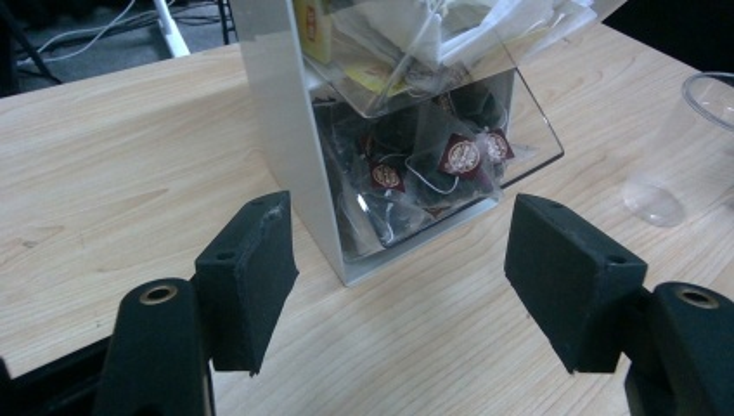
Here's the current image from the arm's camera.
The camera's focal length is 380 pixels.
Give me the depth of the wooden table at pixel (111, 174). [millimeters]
301 millimeters
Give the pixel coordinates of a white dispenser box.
(286, 146)
